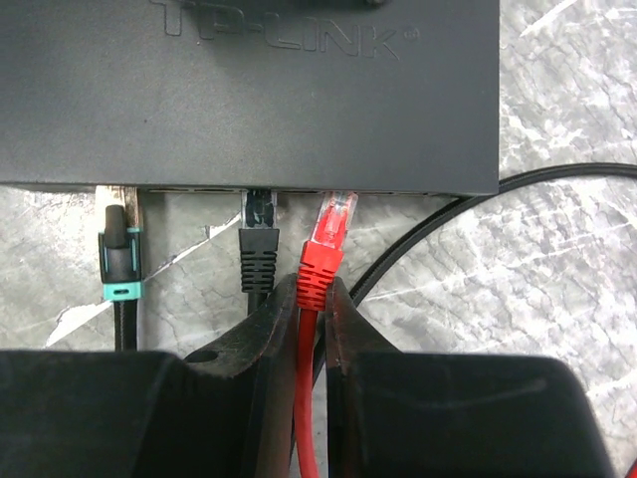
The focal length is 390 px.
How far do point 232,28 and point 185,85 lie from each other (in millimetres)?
22

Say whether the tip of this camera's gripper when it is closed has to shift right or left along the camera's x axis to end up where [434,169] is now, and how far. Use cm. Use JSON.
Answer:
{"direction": "right", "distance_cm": 4.3}

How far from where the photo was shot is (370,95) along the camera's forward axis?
130 mm

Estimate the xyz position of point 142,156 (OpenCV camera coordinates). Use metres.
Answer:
(-0.052, -0.023, 0.110)

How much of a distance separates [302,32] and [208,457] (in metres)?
0.12

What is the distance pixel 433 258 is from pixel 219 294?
0.09 metres

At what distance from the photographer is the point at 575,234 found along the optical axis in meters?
0.19

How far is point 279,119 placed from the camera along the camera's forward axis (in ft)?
0.40

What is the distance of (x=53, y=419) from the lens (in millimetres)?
32

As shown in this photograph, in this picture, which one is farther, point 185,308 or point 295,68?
point 185,308

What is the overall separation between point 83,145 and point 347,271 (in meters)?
0.10

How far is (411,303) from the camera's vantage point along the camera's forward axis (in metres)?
0.17

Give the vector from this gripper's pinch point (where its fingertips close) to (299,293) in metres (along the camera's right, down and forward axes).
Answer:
(-0.004, 0.000, -0.020)

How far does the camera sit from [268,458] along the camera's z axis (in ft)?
0.23

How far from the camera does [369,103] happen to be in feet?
0.43

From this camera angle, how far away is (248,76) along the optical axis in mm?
118

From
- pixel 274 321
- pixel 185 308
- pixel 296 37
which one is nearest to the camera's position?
pixel 274 321

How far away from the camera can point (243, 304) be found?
14.8cm

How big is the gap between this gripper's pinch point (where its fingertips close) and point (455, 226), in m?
0.07

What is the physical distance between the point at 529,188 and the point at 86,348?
0.19 m

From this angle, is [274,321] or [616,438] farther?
[616,438]

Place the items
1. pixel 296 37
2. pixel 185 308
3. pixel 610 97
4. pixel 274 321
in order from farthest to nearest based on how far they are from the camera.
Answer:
pixel 610 97 > pixel 185 308 > pixel 296 37 > pixel 274 321

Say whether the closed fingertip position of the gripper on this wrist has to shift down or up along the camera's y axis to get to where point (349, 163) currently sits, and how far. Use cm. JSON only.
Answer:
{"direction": "up", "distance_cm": 4.2}

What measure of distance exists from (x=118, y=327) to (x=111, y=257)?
0.078 feet

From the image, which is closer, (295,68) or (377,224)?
(295,68)

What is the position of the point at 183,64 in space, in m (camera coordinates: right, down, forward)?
(-0.041, -0.050, 0.113)

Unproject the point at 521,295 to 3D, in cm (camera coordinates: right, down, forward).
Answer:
(9.1, 2.7, 18.1)
